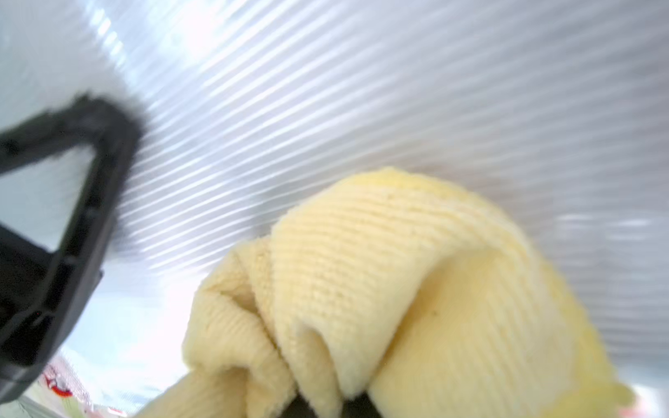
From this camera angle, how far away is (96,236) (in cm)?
8.4

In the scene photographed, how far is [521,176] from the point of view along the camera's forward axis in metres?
0.063

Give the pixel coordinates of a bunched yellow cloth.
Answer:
(404,289)

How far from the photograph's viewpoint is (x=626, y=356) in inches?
2.89

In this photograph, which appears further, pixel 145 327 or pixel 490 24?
pixel 145 327

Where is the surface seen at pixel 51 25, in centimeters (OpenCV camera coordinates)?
(-9.7, -5.8, 9.1)

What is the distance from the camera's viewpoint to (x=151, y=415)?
0.065 metres

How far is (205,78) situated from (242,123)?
16 mm

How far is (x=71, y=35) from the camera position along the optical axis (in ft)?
0.294

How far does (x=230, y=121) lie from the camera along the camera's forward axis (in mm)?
82

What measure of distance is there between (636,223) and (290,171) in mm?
81

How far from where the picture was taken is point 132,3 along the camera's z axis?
0.257 feet

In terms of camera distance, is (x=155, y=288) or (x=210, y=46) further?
(x=155, y=288)

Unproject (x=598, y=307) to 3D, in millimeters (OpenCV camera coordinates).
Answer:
(65, 23, 70)

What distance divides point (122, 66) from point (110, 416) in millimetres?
324

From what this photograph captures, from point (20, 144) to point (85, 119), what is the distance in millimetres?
16

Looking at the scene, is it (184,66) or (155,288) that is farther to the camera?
(155,288)

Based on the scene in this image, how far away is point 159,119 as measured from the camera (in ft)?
0.294
